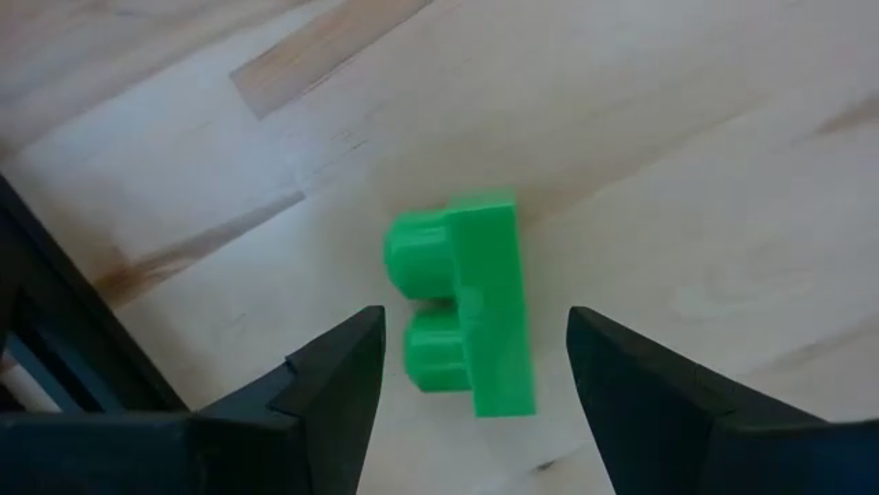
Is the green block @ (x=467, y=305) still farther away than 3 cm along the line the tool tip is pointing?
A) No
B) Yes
A)
